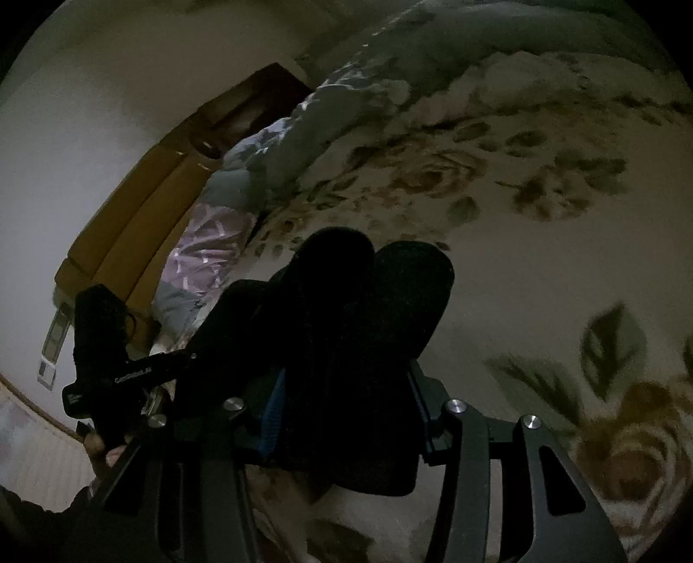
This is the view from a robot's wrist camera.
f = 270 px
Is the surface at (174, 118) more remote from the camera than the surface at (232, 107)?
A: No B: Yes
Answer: A
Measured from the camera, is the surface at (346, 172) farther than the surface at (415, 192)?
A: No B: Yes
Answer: B
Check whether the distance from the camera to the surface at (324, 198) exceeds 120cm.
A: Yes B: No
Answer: B
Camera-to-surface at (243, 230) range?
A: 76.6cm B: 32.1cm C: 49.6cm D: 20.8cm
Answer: A
